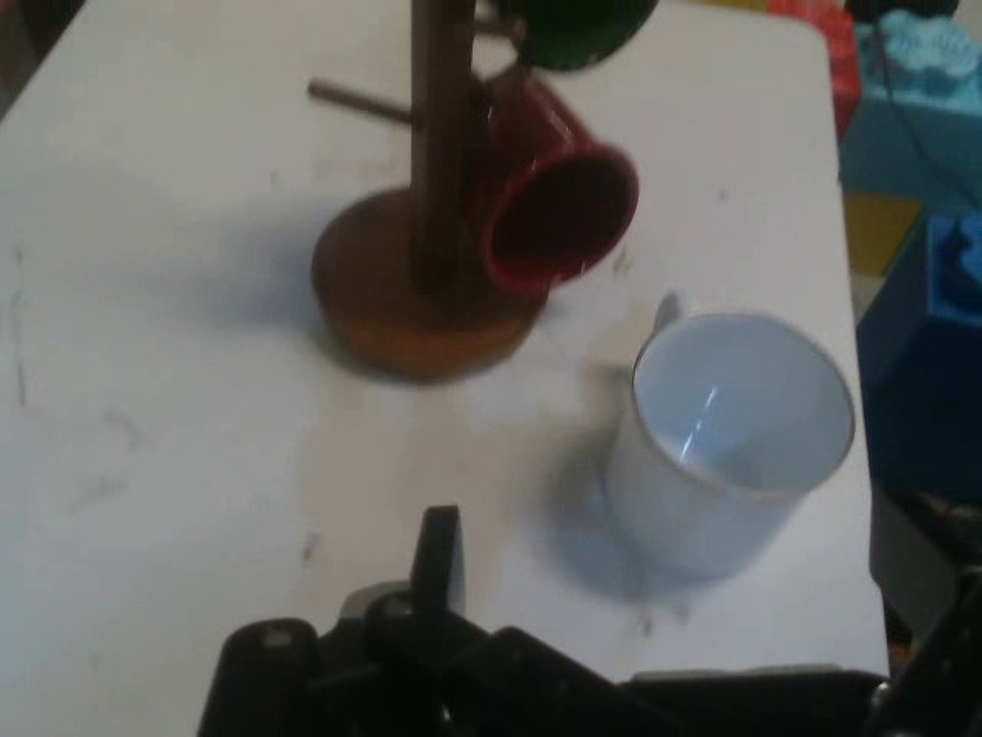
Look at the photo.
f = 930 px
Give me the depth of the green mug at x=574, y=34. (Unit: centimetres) It's roughly 43.9 centimetres from the lens.
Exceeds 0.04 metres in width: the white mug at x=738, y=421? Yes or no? Yes
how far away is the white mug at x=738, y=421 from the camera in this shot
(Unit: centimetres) I'd say 52.2 centimetres.
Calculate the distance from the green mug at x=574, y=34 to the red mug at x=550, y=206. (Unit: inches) Straight line: 5.6 inches.
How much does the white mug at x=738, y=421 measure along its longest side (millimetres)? Approximately 138 millimetres.
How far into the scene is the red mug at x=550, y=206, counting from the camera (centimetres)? 56.8 centimetres from the camera.
